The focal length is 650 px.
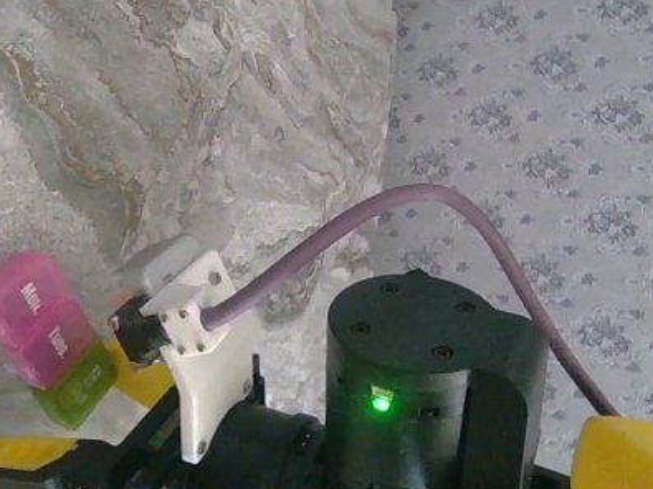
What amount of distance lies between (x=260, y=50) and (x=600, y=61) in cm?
41.6

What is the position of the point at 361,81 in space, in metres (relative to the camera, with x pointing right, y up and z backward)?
(0.034, 0.166, -0.661)

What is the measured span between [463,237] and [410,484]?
22.27 inches

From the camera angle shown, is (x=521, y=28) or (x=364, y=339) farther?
(x=521, y=28)

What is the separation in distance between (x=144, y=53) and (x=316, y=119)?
0.752 ft

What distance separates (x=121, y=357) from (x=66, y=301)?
0.055 m

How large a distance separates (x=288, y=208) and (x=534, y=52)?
38.3cm

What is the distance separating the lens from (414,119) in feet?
2.619

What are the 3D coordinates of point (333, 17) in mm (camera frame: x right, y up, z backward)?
(6, 209, -591)

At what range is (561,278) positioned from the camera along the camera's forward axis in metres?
0.717

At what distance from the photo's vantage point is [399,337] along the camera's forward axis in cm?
20.9

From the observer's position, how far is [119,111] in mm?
356

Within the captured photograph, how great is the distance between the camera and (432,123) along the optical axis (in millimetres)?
788

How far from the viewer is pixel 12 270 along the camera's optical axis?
0.921ft

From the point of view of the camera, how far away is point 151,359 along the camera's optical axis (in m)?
0.245

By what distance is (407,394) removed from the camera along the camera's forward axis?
0.200m

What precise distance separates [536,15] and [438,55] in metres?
0.115

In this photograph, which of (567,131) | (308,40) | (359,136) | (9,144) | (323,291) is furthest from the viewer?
(567,131)

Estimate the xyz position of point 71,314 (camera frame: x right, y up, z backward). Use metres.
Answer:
(-0.126, -0.035, -0.311)

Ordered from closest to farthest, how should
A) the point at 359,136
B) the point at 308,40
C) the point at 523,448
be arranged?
the point at 523,448 → the point at 308,40 → the point at 359,136

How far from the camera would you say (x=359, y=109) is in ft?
2.170

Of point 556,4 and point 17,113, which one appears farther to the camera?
point 556,4

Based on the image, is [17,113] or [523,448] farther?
[17,113]
